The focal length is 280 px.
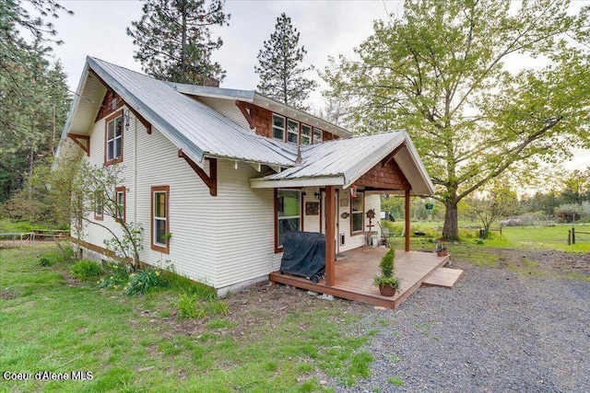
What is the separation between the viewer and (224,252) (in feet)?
19.5

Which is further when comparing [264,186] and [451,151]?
[451,151]

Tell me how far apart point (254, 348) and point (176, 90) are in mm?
8539

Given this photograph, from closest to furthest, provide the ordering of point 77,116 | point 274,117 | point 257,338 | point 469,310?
point 257,338
point 469,310
point 274,117
point 77,116

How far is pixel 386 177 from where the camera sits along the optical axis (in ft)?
26.0

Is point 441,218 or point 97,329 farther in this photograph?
point 441,218

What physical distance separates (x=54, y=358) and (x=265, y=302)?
332cm

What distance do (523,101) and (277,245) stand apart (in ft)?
39.2

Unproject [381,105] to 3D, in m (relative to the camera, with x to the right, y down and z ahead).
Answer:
(4.70, -4.98, 15.18)

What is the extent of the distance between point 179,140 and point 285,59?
16.6 m

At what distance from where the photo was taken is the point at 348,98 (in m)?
16.2

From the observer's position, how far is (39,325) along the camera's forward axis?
4871 millimetres

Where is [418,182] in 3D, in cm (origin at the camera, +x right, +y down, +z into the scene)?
(418, -47, 945)

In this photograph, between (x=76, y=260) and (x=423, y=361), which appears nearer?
(x=423, y=361)

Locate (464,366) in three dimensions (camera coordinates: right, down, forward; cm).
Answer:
(212, 214, 349)

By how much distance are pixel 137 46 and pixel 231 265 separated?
1570 centimetres

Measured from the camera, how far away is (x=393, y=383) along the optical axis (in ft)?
10.2

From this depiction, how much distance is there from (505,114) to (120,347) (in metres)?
14.8

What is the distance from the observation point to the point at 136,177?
330 inches

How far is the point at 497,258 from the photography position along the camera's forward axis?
10.2 m

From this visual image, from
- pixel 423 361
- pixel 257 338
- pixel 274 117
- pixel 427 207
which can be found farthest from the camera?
pixel 427 207

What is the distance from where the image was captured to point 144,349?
159 inches

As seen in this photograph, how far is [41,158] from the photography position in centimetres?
2244
